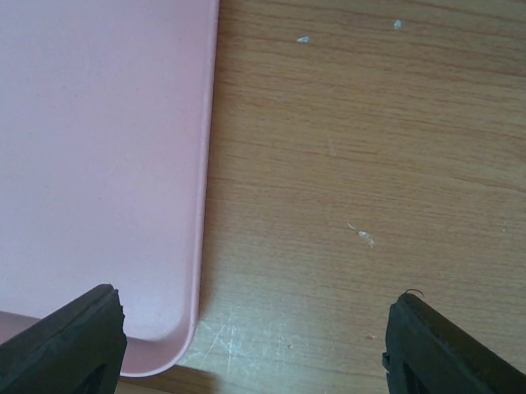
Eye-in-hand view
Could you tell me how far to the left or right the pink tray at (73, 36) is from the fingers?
Left: 8.1 centimetres
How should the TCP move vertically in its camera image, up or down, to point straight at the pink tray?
Up
